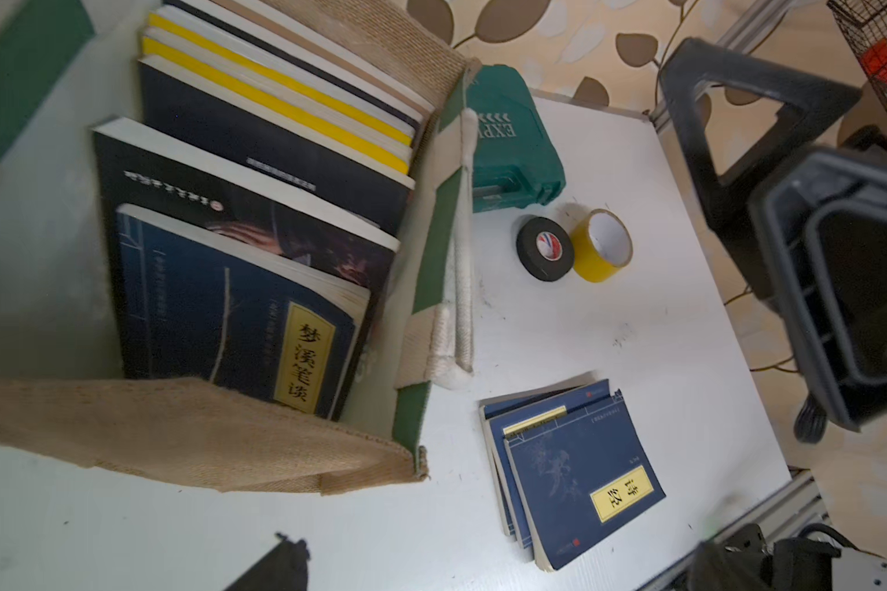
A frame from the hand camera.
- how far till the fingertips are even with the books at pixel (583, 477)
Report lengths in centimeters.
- 26.3 cm
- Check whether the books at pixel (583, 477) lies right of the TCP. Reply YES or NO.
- YES
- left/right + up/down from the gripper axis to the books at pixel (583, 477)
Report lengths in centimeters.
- right: 9.6 cm, then down: 23.6 cm
